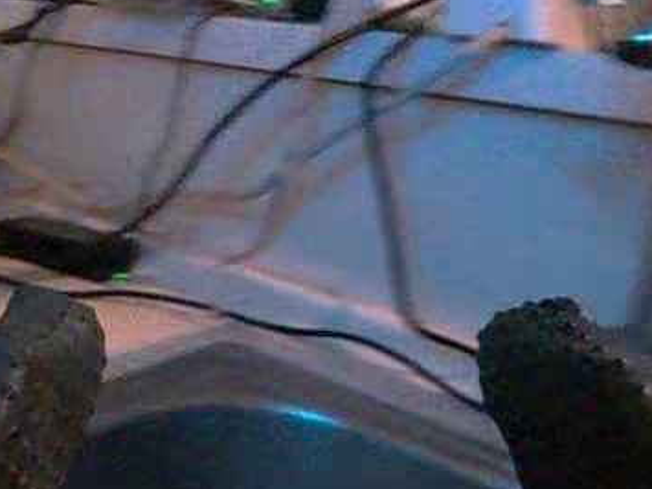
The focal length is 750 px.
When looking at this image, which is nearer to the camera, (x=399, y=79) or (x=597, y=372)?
(x=597, y=372)

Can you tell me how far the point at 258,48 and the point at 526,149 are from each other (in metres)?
0.21

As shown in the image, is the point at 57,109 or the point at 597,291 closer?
the point at 597,291

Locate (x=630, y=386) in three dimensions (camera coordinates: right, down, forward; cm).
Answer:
(3.1, 1.5, 7.9)

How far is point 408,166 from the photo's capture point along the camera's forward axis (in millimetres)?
505

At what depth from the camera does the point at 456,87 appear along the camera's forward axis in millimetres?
476

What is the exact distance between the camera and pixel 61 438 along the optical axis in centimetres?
8.3

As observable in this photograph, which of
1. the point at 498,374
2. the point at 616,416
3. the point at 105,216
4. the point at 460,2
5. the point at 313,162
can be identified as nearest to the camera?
the point at 616,416

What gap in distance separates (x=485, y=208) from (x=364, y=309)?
119 millimetres

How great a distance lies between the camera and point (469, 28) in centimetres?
44.7

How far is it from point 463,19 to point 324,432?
0.26 metres

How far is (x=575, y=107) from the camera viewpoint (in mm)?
448

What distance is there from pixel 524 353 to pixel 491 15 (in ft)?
1.24

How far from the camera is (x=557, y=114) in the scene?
456 mm

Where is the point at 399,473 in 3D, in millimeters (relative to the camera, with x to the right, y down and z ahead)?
(42, 135, 441)

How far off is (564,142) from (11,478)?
43.1cm

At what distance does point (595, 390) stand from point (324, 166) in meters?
0.46

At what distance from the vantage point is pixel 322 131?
53.4cm

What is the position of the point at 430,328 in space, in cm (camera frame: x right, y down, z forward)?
(7.0, 5.8, 51.9)

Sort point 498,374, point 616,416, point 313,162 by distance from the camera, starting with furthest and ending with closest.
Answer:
point 313,162
point 498,374
point 616,416

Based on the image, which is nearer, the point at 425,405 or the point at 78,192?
the point at 425,405

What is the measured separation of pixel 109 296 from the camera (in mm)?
586

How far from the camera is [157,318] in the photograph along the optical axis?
0.56m
